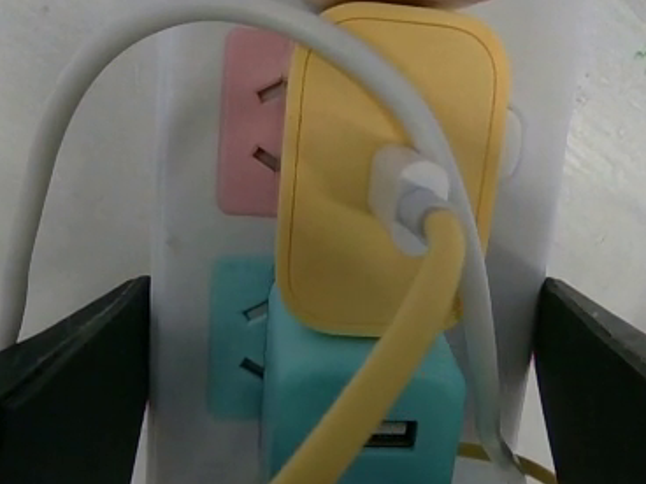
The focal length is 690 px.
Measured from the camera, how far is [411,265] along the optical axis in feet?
0.370

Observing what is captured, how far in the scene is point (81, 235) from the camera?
15.0cm

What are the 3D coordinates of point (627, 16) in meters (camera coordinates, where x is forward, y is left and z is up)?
(0.144, -0.066, 0.049)

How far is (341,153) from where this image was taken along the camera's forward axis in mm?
108

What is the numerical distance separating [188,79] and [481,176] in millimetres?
53

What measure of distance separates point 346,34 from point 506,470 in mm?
91

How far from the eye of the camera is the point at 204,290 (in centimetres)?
13.0

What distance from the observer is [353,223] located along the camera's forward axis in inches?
4.36

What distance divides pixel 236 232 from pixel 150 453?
51 mm

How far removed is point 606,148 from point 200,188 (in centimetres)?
9.0

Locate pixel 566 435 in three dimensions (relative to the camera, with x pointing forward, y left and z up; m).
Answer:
(0.124, -0.044, -0.035)

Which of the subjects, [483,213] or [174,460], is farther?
[174,460]

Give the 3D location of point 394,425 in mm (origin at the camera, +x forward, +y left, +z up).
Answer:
(110, -11, -29)

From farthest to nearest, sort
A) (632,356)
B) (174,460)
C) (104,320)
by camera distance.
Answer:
(174,460)
(104,320)
(632,356)

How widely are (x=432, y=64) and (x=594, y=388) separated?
2.28 inches

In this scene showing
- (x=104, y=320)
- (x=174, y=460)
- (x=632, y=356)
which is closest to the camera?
(x=632, y=356)

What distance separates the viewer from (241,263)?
12.9 cm

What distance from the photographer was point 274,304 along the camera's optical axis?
12.4cm

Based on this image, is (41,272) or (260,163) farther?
(41,272)

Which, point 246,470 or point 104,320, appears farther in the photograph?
point 246,470

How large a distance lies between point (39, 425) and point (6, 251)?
0.221 ft

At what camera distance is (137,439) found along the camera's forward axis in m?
0.135

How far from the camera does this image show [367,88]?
103 mm
